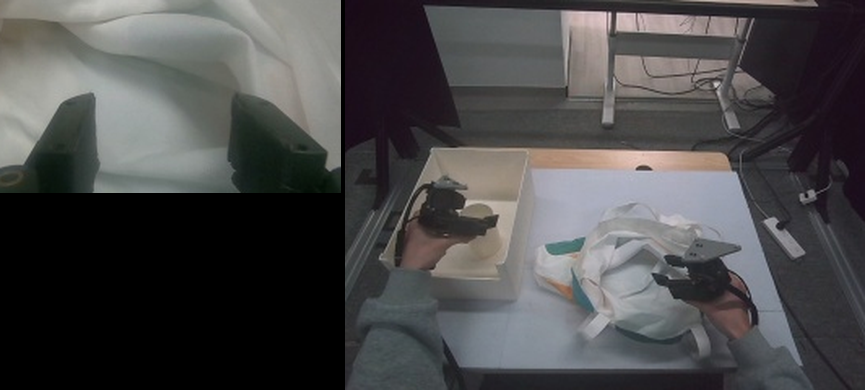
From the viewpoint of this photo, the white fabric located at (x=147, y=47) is 0.18 metres away.
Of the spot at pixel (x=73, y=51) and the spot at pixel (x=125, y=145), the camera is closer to the spot at pixel (x=125, y=145).
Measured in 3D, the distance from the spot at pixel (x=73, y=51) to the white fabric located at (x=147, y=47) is 0.05 metres.
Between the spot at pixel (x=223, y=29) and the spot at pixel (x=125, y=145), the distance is 0.08 metres.
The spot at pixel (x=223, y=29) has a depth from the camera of 0.18 metres.
